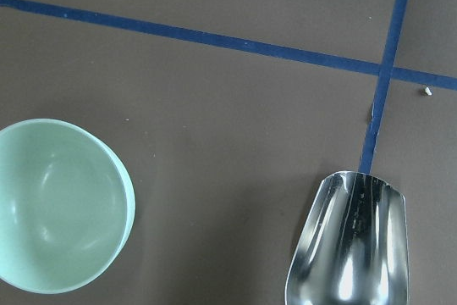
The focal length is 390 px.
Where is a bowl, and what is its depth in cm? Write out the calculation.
Position in the image: (68, 202)
Edges: (67, 123), (67, 291)
Apparent size = 291 - 123 = 168 px
Physical size ≈ 13.7 cm
Depth = focal length · physical size / apparent size = 390 · 13.7 / 168 = 31.8 cm
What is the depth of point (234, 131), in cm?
34.7
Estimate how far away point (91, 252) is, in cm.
34.8
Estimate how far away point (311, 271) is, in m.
0.323
